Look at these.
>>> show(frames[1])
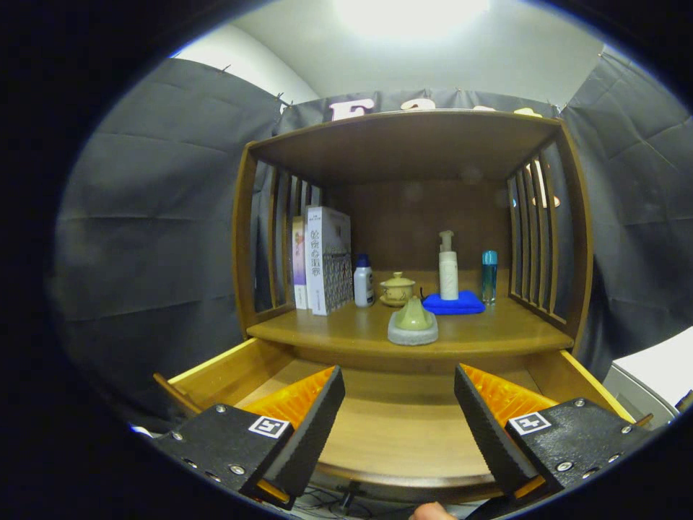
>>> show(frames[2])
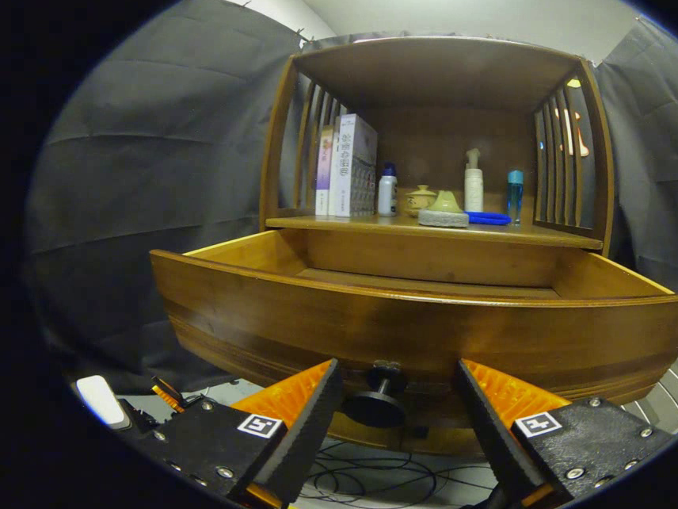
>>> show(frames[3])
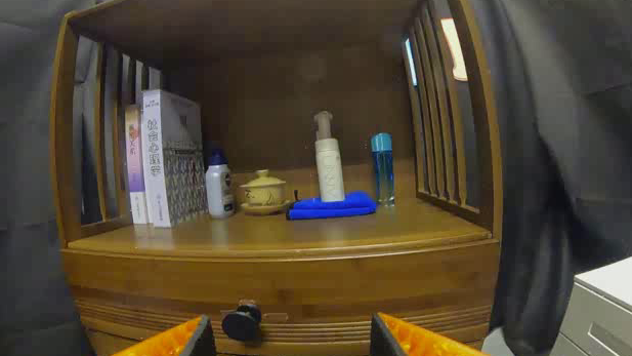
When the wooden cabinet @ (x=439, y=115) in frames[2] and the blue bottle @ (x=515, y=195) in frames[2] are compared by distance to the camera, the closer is the blue bottle.
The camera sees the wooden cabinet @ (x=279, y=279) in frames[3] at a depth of 32.8 cm.
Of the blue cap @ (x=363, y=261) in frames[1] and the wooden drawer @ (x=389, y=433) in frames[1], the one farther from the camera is the blue cap.
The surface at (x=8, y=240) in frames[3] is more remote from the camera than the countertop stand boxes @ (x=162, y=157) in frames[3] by 14.3 cm.
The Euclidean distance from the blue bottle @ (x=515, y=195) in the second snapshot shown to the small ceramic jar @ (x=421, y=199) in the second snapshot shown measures 21.7 cm.
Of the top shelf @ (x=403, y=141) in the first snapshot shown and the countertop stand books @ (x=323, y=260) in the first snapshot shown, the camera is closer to the top shelf.
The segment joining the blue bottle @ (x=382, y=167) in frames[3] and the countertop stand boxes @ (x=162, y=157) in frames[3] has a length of 36.5 cm.
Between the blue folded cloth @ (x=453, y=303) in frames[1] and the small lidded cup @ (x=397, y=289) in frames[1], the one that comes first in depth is the blue folded cloth.
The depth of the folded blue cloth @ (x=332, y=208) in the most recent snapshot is 51.1 cm.
